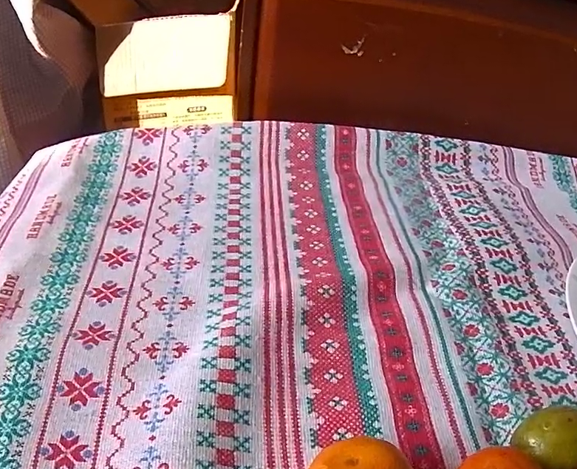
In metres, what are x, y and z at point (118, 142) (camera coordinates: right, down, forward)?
(-0.110, -0.063, 0.345)

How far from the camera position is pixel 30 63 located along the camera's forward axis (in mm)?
433

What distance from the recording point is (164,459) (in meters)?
0.165

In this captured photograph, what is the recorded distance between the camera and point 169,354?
0.687 ft

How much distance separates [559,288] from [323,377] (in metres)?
0.148

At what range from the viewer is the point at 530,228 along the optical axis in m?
0.305

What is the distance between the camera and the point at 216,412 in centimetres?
18.3

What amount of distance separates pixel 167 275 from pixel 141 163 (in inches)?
4.28

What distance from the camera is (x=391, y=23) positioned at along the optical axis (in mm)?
348

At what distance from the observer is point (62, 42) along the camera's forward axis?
1.465ft

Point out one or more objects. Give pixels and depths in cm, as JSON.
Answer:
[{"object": "table", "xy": [184, 308], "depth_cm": 23.4}]

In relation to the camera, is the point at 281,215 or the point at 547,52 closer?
the point at 281,215

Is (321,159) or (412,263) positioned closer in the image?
(412,263)

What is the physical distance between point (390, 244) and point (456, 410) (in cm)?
10.7

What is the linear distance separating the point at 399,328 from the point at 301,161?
15.1 cm

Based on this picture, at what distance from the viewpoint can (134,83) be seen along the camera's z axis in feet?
1.611

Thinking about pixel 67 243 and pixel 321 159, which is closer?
pixel 67 243

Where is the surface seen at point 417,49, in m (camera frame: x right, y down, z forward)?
(0.083, -0.130, 0.358)
